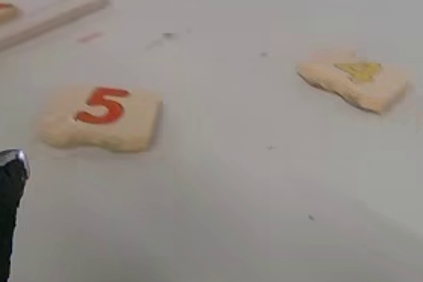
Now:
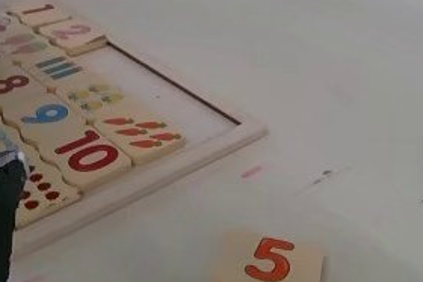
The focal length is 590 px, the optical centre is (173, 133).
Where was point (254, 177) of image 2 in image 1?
[92, 40]
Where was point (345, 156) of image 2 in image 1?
[187, 18]
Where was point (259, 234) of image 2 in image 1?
[92, 85]
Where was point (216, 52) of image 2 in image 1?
out of view
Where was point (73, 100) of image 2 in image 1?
out of view
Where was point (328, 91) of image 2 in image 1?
out of view
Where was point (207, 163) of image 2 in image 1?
[42, 30]
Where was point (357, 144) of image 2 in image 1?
[200, 7]
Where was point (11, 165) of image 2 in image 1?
on the gripper
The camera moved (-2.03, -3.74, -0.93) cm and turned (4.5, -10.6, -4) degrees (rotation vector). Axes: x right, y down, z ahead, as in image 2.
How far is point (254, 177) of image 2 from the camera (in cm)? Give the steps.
Same point in image 1: (92, 40)
Lens distortion: small
With the camera's turn undone = (92, 40) rotated by (-4.5, 10.6, 4) degrees = (207, 86)
Disparity in y = 86 − 177 = -91 px
Pixels from centre = 86 − 133 = -47 px
Depth = (focal length × move down − pixels from centre × move ahead) ÷ disparity = (590 × (-3.74) − (-47) × (-0.93)) ÷ (-91) = (-2206.6 − 43.71) ÷ (-91) = -2250.31 ÷ (-91) = 24.7 cm
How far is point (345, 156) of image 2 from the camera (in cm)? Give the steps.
Same point in image 1: (187, 18)
Lens distortion: small
With the camera's turn undone = (187, 18) rotated by (-4.5, 10.6, 4) degrees = (304, 69)
Disparity in y = 69 − 156 = -87 px
Pixels from centre = 69 − 133 = -64 px
Depth = (focal length × move down − pixels from centre × move ahead) ÷ disparity = (590 × (-3.74) − (-64) × (-0.93)) ÷ (-87) = (-2206.6 − 59.52) ÷ (-87) = -2266.12 ÷ (-87) = 26.0 cm
